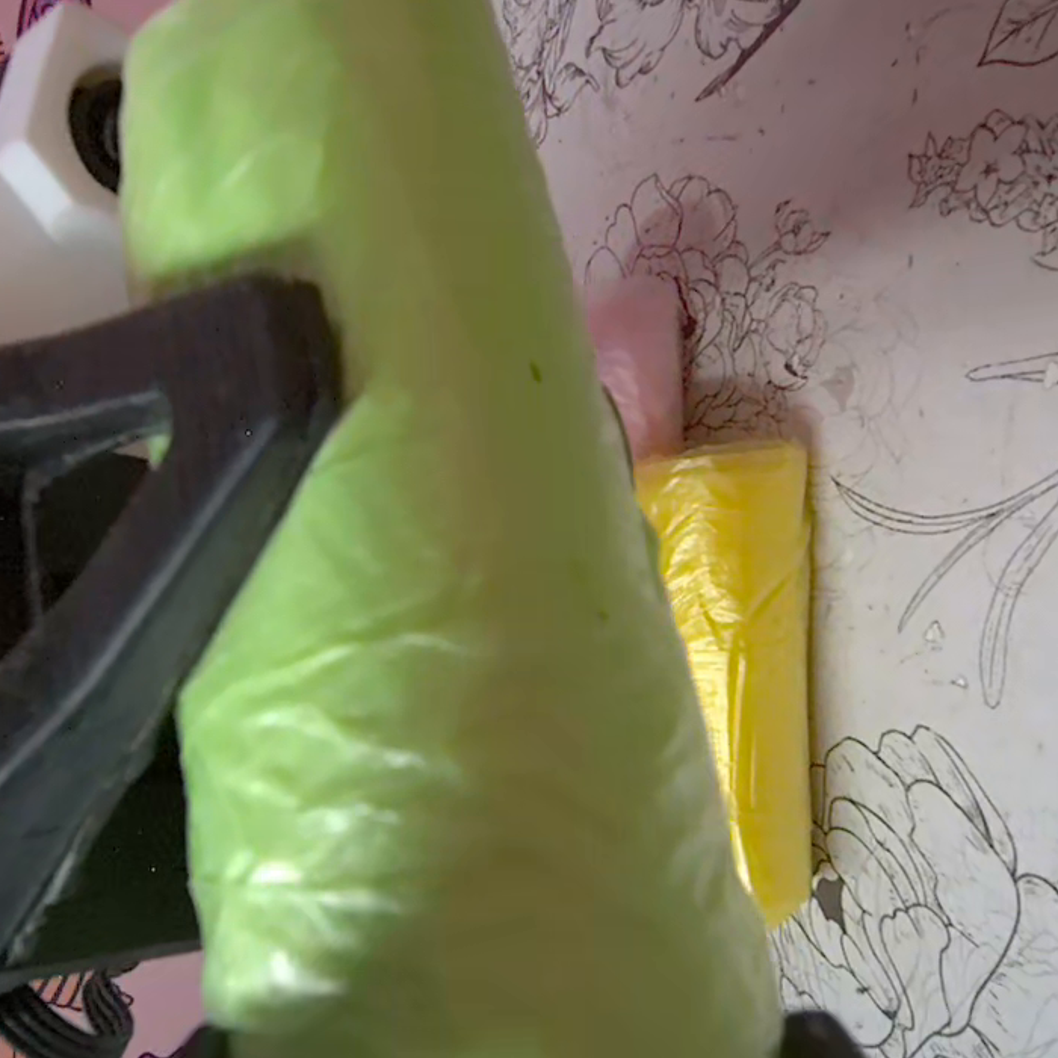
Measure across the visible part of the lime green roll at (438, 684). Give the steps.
True size ≈ 4.9 cm
Edge pixels: (178, 713), (683, 658)
Size in pixels = √((683 - 178)² + (713 - 658)²) = 508 px
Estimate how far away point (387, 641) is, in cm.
8.8
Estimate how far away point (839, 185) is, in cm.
31.2
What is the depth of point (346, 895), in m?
0.083
